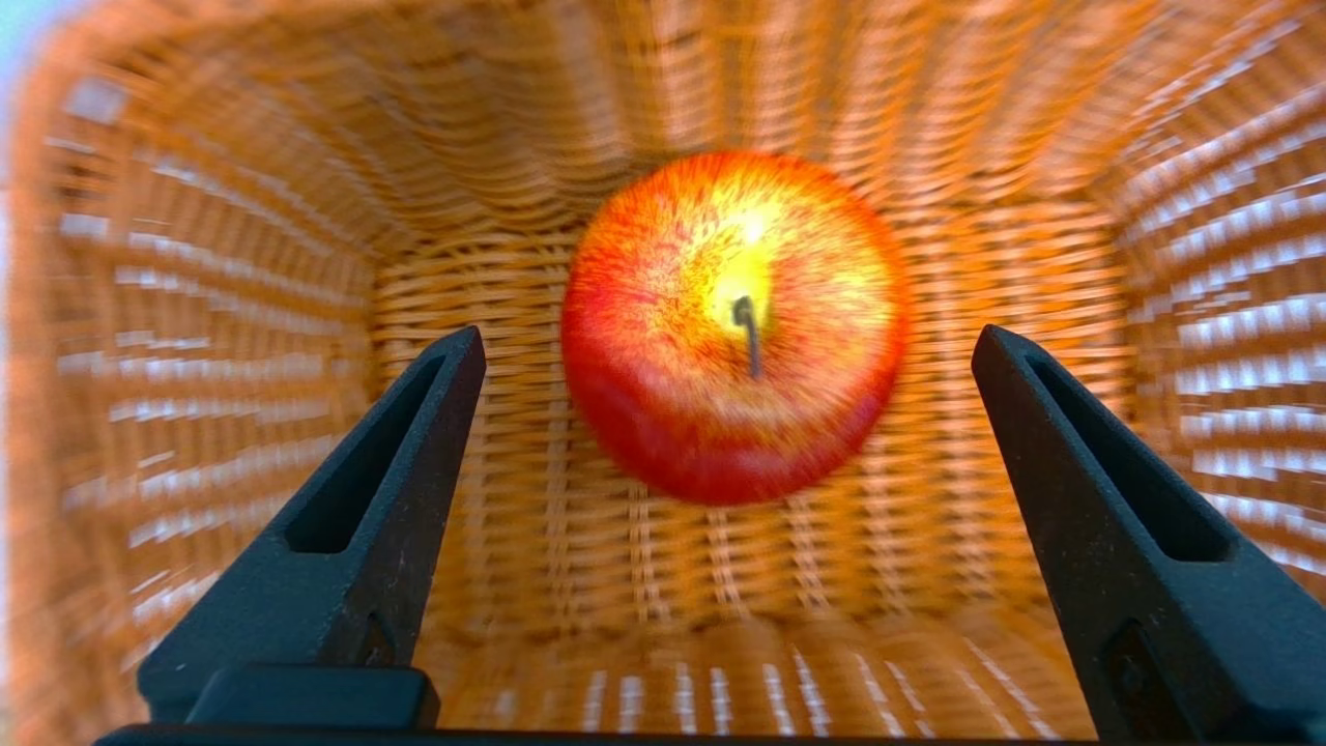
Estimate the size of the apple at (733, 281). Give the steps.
True size ≈ 7.2 cm
Edge pixels: (733, 152), (733, 504)
Size in the image = 504 - 152 = 352 px
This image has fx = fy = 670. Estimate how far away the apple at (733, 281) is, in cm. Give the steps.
Distance from the camera = focal length × true size / size in the image = 670 × 7.2 / 352 = 13.7 cm
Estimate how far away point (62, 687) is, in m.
0.122
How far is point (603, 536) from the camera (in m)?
0.196
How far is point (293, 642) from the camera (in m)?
0.064
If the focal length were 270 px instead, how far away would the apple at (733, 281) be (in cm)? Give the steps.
Distance from the camera = focal length × true size / size in the image = 270 × 7.2 / 352 = 5.5 cm
